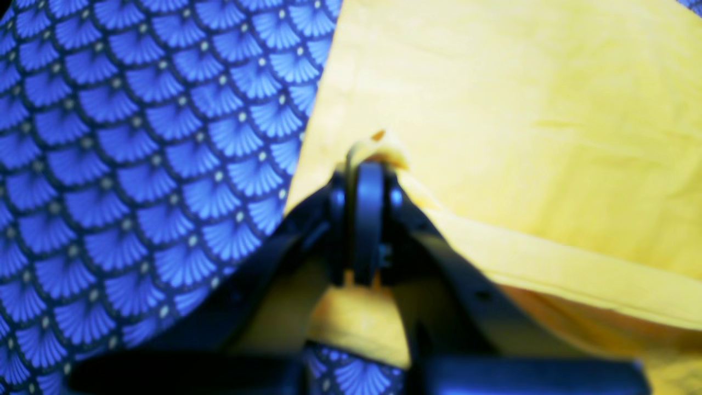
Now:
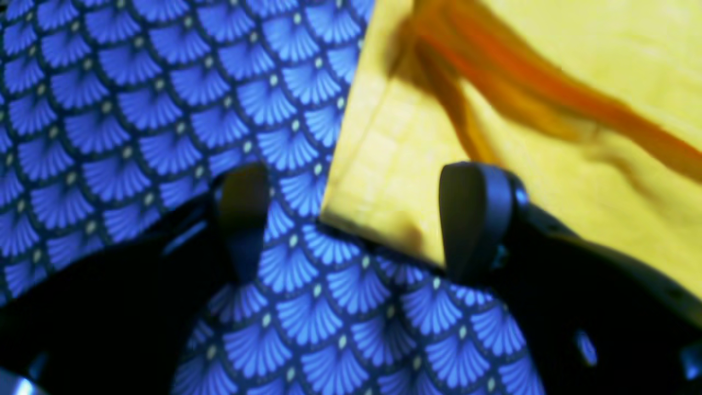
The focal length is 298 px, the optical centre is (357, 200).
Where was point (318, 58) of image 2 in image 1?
[261, 152]
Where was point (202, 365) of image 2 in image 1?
out of view
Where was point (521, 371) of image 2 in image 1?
out of view
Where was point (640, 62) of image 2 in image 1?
[552, 147]
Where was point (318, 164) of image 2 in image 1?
hidden
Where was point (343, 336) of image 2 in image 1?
out of view
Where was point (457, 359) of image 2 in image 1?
out of view
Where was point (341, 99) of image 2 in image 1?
[283, 191]
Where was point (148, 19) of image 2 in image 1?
[97, 117]
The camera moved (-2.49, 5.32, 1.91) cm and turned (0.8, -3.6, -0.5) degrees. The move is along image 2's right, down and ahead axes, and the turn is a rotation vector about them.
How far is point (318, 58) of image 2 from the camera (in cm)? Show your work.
Match in image 1: (261, 152)
Lens distortion: small
Without the rotation = (261, 152) rotated by (-0.8, 3.6, 0.5) degrees = (282, 156)
Disparity in y = 156 − 58 = 98 px
Pixels from centre = 156 − 200 = -44 px
Depth = (focal length × move down − pixels from centre × move ahead) ÷ disparity = (298 × 5.32 − (-44) × 1.91) ÷ 98 = (1585.36 − (-84.04)) ÷ 98 = 1669.4 ÷ 98 = 17.0 cm
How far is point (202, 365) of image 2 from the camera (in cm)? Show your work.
Match in image 1: out of view, so can't triangulate
Estimated depth ≈ 13.8 cm
